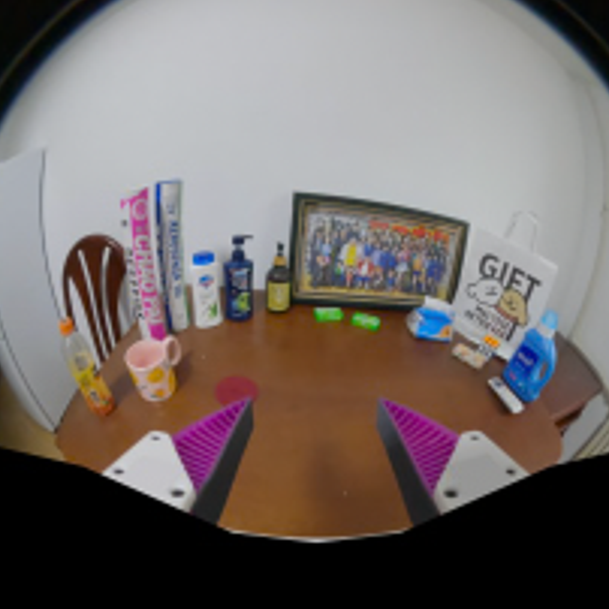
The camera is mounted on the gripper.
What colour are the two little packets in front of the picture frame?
They're bright green.
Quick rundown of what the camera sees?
A wooden table against a plain wall, with bottles, a mug, tall tubes, a framed group photo and a paper bag set around its edges. A chair stands behind the table on the left. Two gripper fingers reach in from the bottom, open and with nothing between them.
dist the dark bottle at (242, 281) to the point at (278, 281)? I need it in centimeters. Leave out the unit.
11.1
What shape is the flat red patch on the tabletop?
It's round, like a disc.
